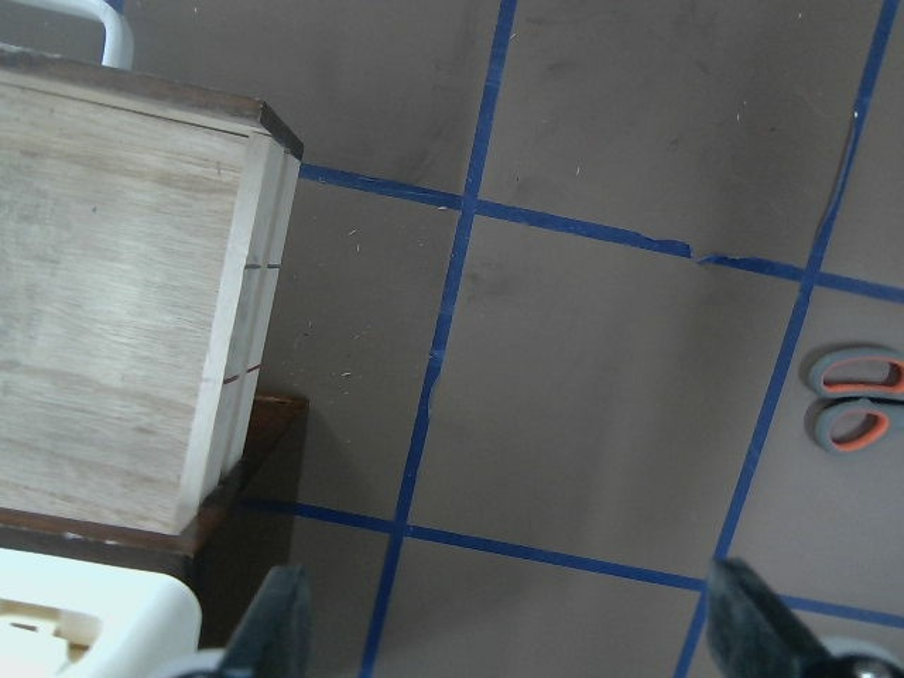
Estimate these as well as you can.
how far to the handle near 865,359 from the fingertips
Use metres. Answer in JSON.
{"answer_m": 0.41}

